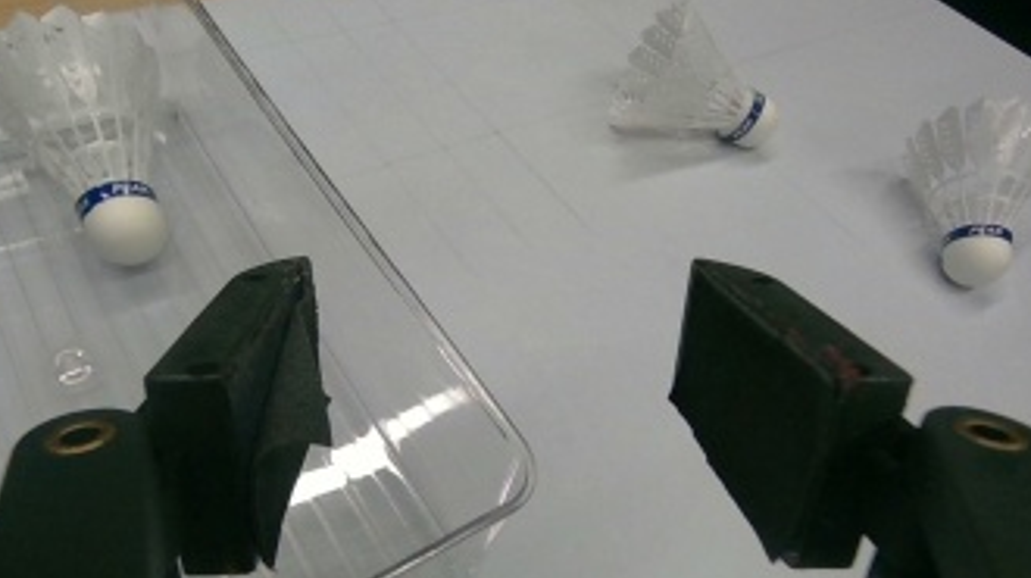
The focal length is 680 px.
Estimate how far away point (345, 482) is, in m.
0.211
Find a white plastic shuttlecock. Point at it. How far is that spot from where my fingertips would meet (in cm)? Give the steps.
Where the fingertips would meet: at (496, 324), depth ≈ 10.8 cm
White plastic shuttlecock: at (64, 67), depth ≈ 22.4 cm
Ahead = object depth - fingertip depth = 22.4 - 10.8 = 11.6 cm
Right of the fingertips ≈ -13.9 cm
Down from the fingertips ≈ -9.1 cm
Straight-line distance = √(ahead² + right² + down²) = √(11.6² + (-13.9)² + (-9.1)²) = 20.3 cm
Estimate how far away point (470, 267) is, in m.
0.273
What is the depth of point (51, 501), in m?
0.064
